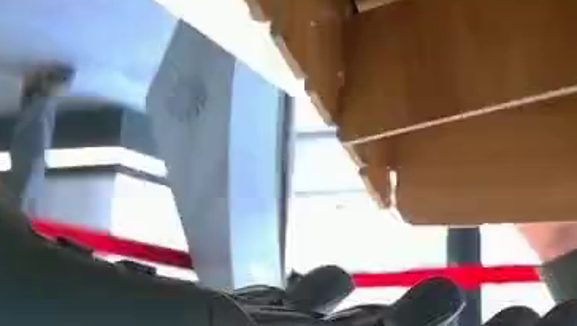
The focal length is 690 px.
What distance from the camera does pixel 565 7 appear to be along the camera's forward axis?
0.20 m

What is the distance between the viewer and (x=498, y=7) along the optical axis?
0.711 ft

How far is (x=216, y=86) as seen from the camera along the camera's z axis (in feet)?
4.60

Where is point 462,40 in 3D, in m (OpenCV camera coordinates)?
(0.058, -0.041, 0.221)

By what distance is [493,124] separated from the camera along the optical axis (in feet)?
0.87

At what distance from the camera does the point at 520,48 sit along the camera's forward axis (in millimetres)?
207

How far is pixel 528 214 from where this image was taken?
25.2 centimetres

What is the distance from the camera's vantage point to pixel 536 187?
9.91 inches

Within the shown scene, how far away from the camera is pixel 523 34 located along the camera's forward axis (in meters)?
0.21

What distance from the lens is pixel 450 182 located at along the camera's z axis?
270mm

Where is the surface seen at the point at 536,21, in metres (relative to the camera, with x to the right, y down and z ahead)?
(0.078, -0.045, 0.207)
